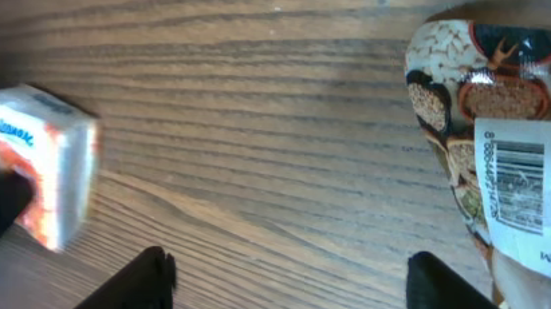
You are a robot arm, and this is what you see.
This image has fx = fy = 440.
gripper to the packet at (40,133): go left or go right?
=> left
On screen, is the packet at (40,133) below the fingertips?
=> no
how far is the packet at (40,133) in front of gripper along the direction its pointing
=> approximately 105 millimetres
